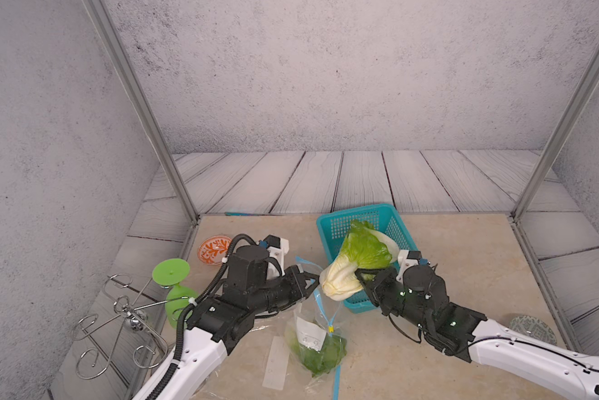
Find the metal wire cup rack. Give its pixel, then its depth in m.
(130, 309), 0.646 m
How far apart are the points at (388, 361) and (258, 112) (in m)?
0.78
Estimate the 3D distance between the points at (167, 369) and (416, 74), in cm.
87.2
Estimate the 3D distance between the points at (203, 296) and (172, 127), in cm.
66.7
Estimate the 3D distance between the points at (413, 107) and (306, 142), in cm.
33.3
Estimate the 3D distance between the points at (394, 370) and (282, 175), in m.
0.70
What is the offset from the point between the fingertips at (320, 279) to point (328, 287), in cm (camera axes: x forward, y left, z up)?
-3.3, -1.9, -1.2
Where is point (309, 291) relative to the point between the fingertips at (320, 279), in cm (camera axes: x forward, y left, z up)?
-5.5, 1.9, -1.7
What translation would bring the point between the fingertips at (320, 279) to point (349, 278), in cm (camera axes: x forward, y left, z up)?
-1.0, -6.4, 0.4
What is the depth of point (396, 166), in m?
1.12
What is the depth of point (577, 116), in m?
0.96
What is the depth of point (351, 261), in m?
0.76
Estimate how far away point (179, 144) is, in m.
1.05
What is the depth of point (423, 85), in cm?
92.9
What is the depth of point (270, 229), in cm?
121.5
